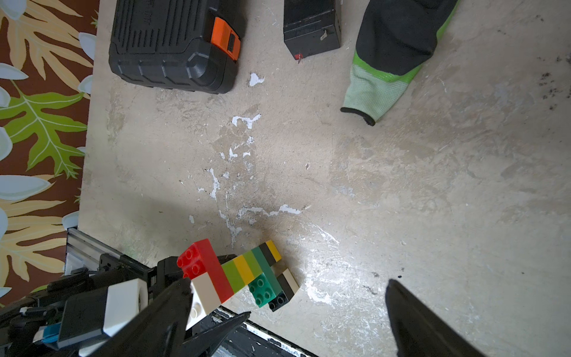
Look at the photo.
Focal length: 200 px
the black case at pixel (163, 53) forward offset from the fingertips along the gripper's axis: 310mm
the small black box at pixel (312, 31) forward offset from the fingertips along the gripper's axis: 243mm
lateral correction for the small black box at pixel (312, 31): right 33mm
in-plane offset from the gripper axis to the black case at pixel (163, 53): left 198mm / up 110mm
